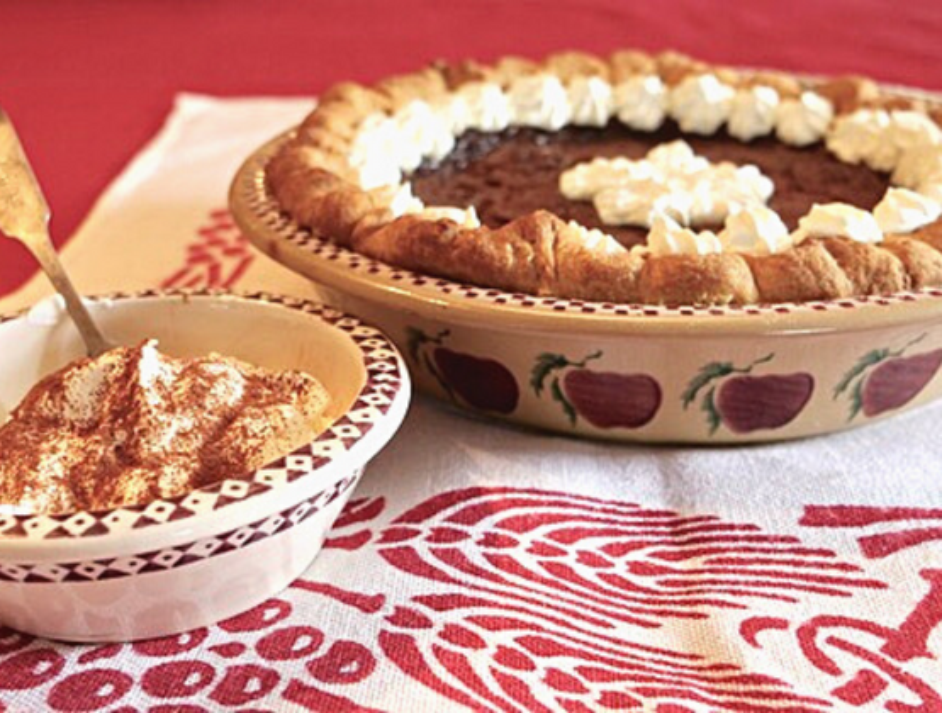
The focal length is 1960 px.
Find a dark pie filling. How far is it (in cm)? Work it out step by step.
Pixel: (547, 155)
Opposite edges: (414, 172), (886, 179)
Size in the image = sqrt((886 - 414)^2 + (179 - 172)^2) = 472 px
True size: about 15.0 cm
Depth = focal length * true size / size in the image = 1960 * 15.0 / 472 = 62.3 cm
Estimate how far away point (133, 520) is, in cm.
41.0
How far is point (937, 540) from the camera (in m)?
0.470
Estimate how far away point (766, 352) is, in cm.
48.9
